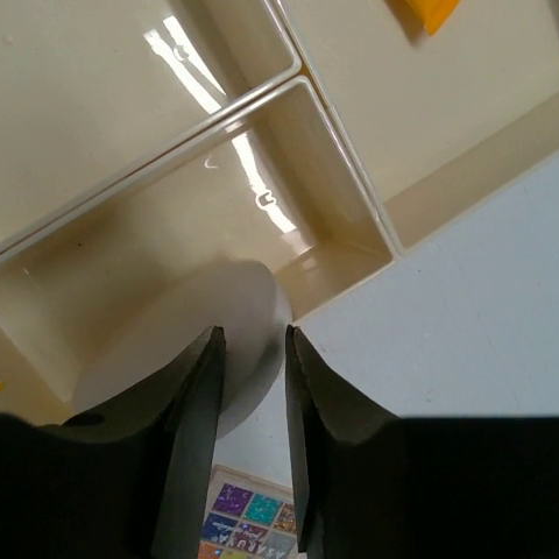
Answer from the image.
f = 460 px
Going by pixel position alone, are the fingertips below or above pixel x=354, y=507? Above
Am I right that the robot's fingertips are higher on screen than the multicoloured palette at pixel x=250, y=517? Yes
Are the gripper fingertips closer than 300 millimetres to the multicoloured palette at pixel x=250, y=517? Yes
